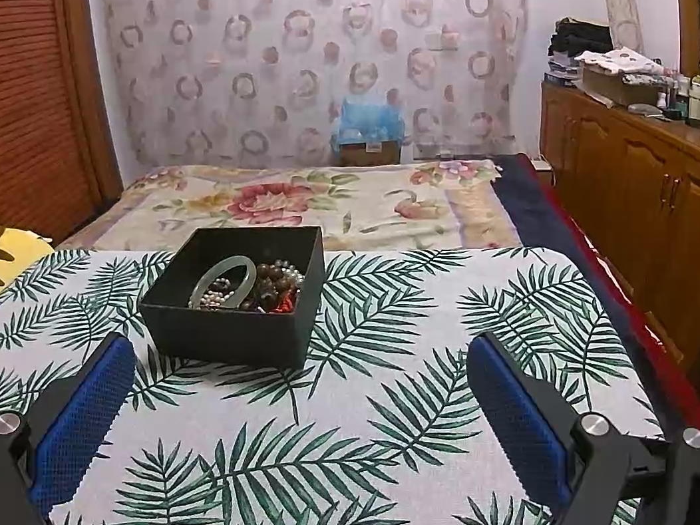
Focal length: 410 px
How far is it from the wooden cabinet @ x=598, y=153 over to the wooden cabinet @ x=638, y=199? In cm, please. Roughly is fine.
35 centimeters

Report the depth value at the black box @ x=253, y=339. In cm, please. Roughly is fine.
29 centimeters

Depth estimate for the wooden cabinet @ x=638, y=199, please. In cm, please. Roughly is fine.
112 centimeters

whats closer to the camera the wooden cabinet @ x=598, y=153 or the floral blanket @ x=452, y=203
The floral blanket

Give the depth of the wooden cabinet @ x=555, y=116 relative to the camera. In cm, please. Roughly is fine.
178 centimeters

